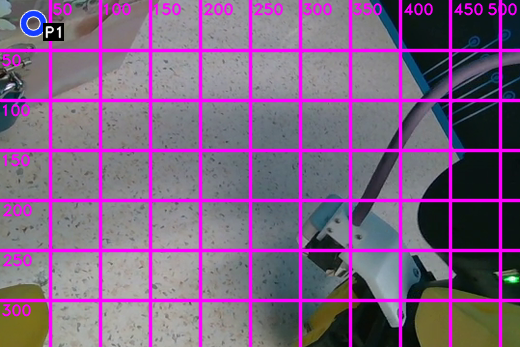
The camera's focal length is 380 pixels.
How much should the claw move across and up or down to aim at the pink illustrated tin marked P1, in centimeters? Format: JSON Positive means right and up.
{"right_cm": -10.6, "up_cm": 5.1}
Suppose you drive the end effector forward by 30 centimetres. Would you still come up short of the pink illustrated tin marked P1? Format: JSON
{"answer": false}
